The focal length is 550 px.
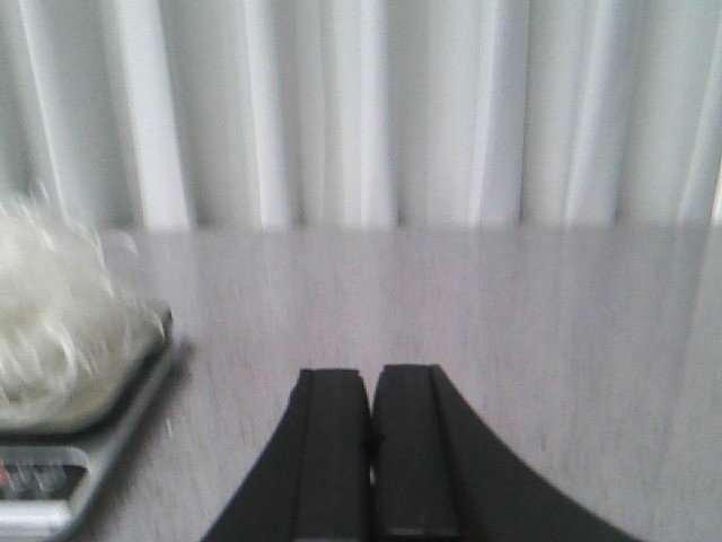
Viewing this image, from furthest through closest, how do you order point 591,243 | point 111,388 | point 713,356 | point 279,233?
point 279,233 > point 591,243 > point 713,356 > point 111,388

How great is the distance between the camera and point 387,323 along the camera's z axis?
0.50 metres

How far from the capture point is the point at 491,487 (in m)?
0.07

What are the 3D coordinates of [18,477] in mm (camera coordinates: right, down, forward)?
(-170, 110, 281)

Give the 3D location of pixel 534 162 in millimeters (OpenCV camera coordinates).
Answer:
(229, -124, 723)

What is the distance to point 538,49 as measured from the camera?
66.8 cm

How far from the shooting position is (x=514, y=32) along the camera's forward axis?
25.32 inches

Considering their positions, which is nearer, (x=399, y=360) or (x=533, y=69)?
(x=399, y=360)

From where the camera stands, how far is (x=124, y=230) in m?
0.70

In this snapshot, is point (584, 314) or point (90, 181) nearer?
point (584, 314)

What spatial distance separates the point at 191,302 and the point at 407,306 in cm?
20.9

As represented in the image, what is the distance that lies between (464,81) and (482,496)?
2.188 feet

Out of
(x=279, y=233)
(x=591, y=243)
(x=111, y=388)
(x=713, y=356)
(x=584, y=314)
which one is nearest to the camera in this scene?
(x=111, y=388)

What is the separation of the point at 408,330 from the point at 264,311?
136 millimetres

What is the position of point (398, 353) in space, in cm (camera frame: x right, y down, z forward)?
(3.4, 7.9, 45.5)

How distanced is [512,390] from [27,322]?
0.32m

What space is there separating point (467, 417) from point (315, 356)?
36.5 cm

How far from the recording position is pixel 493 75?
0.66 metres

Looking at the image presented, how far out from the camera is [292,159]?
72.6cm

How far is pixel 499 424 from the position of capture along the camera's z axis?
1.220 ft

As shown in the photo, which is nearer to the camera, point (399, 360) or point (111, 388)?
point (111, 388)

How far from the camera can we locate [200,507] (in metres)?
0.31

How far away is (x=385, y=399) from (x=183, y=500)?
10.46 inches
